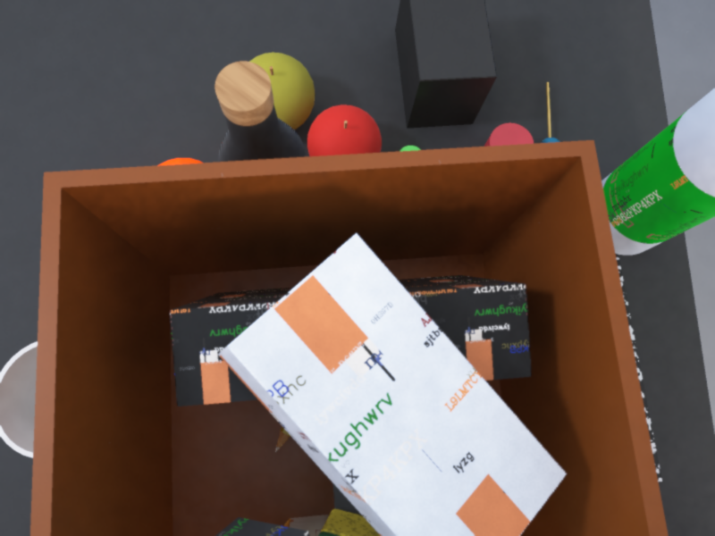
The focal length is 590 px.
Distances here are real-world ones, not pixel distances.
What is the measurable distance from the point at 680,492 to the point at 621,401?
276 millimetres

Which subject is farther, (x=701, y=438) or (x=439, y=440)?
(x=701, y=438)

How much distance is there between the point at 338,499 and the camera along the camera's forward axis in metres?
0.40

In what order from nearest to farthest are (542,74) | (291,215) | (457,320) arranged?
(457,320) < (291,215) < (542,74)

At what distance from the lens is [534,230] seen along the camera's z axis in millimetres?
405

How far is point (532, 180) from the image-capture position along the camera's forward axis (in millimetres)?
361

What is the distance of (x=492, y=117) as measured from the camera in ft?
1.89

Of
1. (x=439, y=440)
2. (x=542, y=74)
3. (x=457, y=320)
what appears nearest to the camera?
(x=439, y=440)

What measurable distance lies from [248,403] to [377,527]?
20.3cm

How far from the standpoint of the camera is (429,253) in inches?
20.49

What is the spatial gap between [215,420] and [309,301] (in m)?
0.24

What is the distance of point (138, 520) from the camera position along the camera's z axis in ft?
1.29

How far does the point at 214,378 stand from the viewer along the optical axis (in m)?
0.34

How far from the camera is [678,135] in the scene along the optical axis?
0.41 meters

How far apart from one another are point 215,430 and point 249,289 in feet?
0.40

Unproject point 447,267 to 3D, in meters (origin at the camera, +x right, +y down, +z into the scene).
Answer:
(0.082, 0.000, 0.535)

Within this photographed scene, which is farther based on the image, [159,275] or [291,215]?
[159,275]

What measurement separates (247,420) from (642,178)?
0.37 metres

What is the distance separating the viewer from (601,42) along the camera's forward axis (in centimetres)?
60.1

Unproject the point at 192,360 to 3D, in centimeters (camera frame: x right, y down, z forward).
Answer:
(-9.6, 5.4, 34.4)

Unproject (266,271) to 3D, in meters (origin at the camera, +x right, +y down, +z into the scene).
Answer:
(-0.081, 0.003, 0.526)

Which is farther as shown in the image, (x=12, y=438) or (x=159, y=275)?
(x=159, y=275)

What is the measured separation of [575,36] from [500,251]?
0.893 ft
